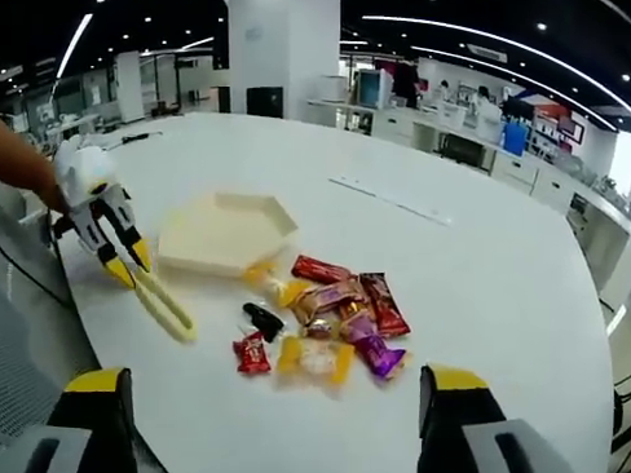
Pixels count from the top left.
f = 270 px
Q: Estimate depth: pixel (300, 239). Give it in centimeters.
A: Its depth is about 42.6 cm.
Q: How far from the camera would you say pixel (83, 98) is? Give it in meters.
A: It's roughly 3.774 m from the lens.
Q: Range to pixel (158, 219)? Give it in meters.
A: Its depth is about 0.447 m.
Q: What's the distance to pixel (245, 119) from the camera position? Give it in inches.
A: Close to 54.3 in.
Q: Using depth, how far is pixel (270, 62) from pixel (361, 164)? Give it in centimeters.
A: Looks like 268.6 cm.
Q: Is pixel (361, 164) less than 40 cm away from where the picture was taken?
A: No
